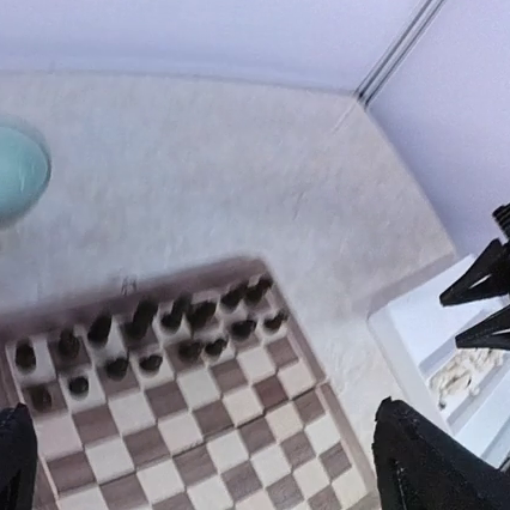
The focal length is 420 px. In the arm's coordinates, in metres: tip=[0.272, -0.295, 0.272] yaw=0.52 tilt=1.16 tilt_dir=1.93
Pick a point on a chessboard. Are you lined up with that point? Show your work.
Chessboard: at (176, 390)
Spot straight below the gripper: (90, 480)
Gap right in the image: about 0.064 m
Gap up in the image: about 0.079 m
Image right, in the arm's axes = (cos(yaw), sin(yaw)) = (cos(0.52), sin(0.52)) = (0.868, 0.497)
Image up, in the arm's axes = (-sin(yaw), cos(yaw)) = (-0.497, 0.868)
Move = gap right * image right + gap up * image up = 0.064 * (0.868, 0.497) + 0.079 * (-0.497, 0.868) = (0.016, 0.100) m
Target = tip + move = (0.272, -0.295) + (0.016, 0.100) = (0.288, -0.195) m
Length of the move = sqrt(0.016^2 + 0.100^2) = 0.101 m
Lined up (within 0.02 m)? 0.101 >= 0.02, so no
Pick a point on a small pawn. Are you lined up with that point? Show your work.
Small pawn: at (78, 384)
Spot straight below the gripper: (90, 480)
Gap right in the image: about -0.016 m
Gap up in the image: about 0.073 m
Image right, in the arm's axes = (cos(yaw), sin(yaw)) = (cos(0.52), sin(0.52)) = (0.868, 0.497)
Image up, in the arm's axes = (-sin(yaw), cos(yaw)) = (-0.497, 0.868)
Move = gap right * image right + gap up * image up = -0.016 * (0.868, 0.497) + 0.073 * (-0.497, 0.868) = (-0.050, 0.055) m
Target = tip + move = (0.272, -0.295) + (-0.050, 0.055) = (0.222, -0.240) m
Length of the move = sqrt((-0.050)^2 + 0.055^2) = 0.074 m
Lined up (within 0.02 m)? 0.074 >= 0.02, so no
